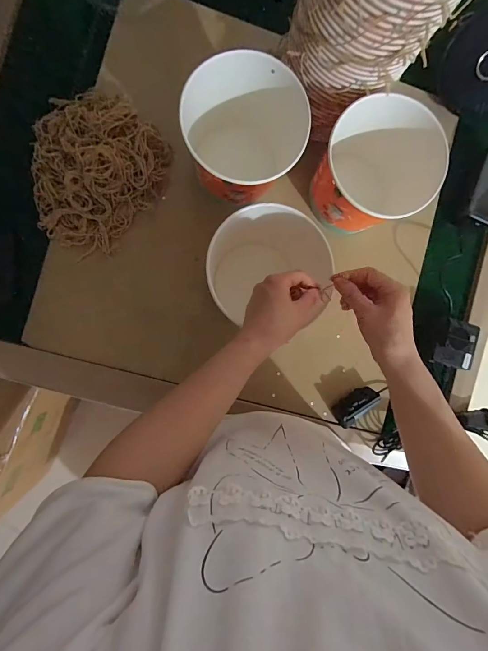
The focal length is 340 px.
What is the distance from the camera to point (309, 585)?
19.8cm

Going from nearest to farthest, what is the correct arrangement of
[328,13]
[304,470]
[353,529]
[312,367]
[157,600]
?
[157,600], [353,529], [304,470], [328,13], [312,367]

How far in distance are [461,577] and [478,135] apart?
0.674m

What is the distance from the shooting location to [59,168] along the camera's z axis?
47.7 cm

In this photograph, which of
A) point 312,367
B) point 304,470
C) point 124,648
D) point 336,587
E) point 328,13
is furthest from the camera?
point 312,367

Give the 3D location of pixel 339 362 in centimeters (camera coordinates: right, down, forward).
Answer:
(22.5, 8.7, 80.1)

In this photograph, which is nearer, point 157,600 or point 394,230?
point 157,600

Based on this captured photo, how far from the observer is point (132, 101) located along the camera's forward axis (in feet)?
1.724

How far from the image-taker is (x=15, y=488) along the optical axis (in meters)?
0.880

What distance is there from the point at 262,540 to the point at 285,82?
51.6 cm

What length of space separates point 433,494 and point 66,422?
3.512 ft

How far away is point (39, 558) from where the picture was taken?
22.2 cm

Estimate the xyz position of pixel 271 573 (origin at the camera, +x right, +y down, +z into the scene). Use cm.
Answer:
(1.6, 14.6, 19.8)

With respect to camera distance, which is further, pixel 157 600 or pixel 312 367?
pixel 312 367

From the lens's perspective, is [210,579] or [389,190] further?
[389,190]

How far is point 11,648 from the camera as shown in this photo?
157mm

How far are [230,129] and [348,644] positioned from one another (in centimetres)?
58.4

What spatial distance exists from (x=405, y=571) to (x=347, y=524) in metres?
0.043

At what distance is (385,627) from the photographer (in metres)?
0.182

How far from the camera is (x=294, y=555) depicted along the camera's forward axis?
216mm

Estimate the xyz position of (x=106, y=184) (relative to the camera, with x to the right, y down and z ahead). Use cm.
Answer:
(-19.4, -19.8, 47.5)

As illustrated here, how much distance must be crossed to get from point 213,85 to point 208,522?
46.9 cm

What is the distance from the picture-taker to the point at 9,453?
31.10 inches
